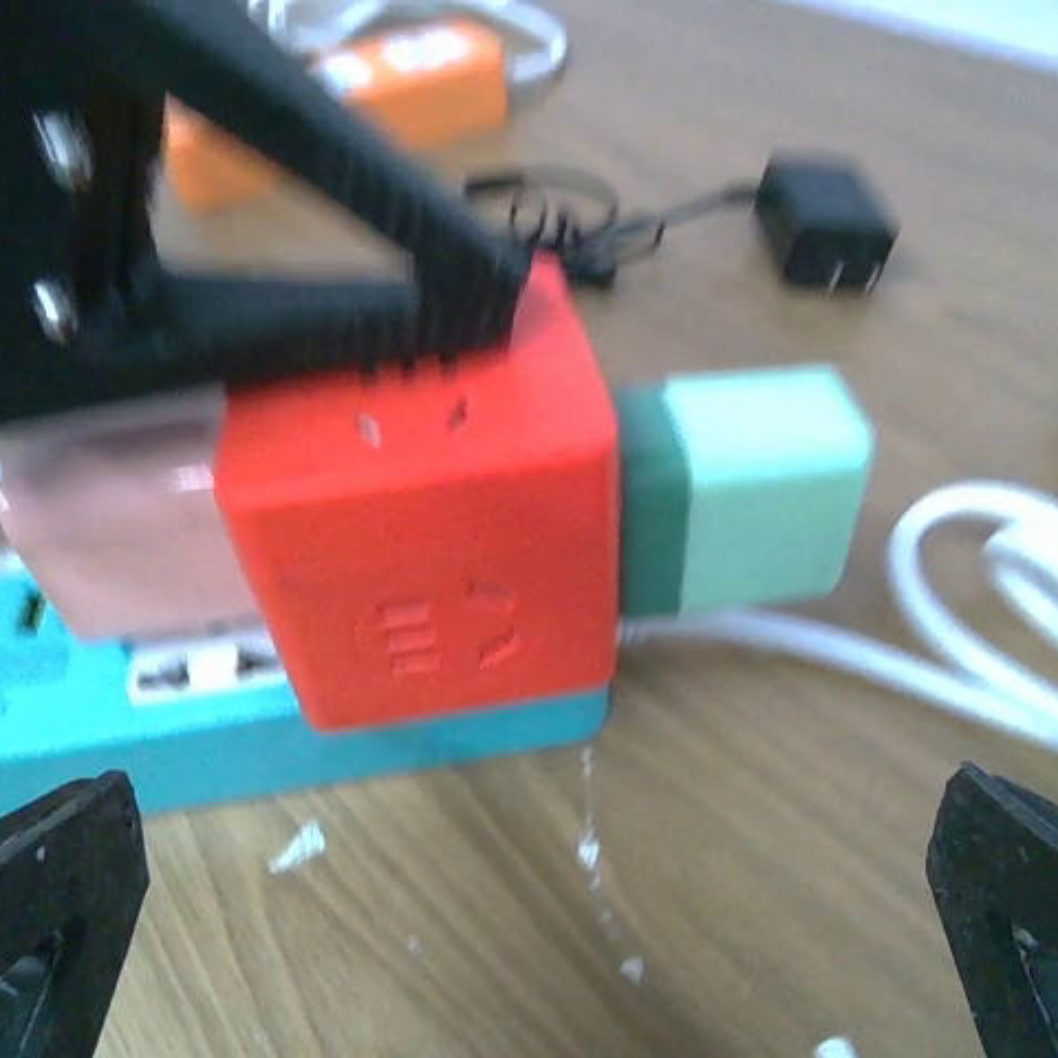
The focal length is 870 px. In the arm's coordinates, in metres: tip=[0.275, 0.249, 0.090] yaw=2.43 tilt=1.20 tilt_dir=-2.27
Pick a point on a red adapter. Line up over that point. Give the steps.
Red adapter: pixel (422, 554)
Going straight down, the gripper lands at: (556, 1020)
Offset right in the image ≈ -0.017 m
Offset up in the image ≈ 0.045 m
Image right, in the arm's axes = (cos(yaw), sin(yaw)) = (cos(2.43), sin(2.43)) = (-0.757, 0.653)
Image up, in the arm's axes = (-sin(yaw), cos(yaw)) = (-0.653, -0.757)
Move = offset right × image right + offset up × image up = -0.017 × (-0.757, 0.653) + 0.045 × (-0.653, -0.757) = (-0.017, -0.045) m
Goal = tip + move = (0.275, 0.249) + (-0.017, -0.045) = (0.258, 0.204) m
Distance to move = √((-0.017)² + (-0.045)²) = 0.048 m
Already lined up (within 0.02 m)? 0.048 ≥ 0.02, so no
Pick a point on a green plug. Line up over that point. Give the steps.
Green plug: pixel (754, 490)
Going straight down, the gripper lands at: (556, 1020)
Offset right in the image ≈ 0.037 m
Offset up in the image ≈ 0.063 m
Image right, in the arm's axes = (cos(yaw), sin(yaw)) = (cos(2.43), sin(2.43)) = (-0.757, 0.653)
Image up, in the arm's axes = (-sin(yaw), cos(yaw)) = (-0.653, -0.757)
Move = offset right × image right + offset up × image up = 0.037 × (-0.757, 0.653) + 0.063 × (-0.653, -0.757) = (-0.069, -0.024) m
Goal = tip + move = (0.275, 0.249) + (-0.069, -0.024) = (0.206, 0.225) m
Distance to move = √((-0.069)² + (-0.024)²) = 0.073 m
Already lined up (within 0.02 m)? 0.073 ≥ 0.02, so no
